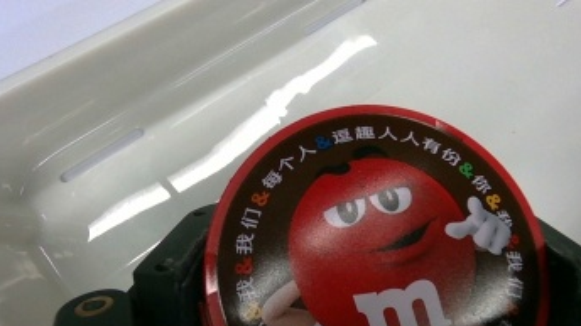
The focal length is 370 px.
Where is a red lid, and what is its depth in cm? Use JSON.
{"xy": [375, 254], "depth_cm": 6.7}
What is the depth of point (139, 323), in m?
0.065
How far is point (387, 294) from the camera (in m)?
0.066
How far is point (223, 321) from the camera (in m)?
0.064
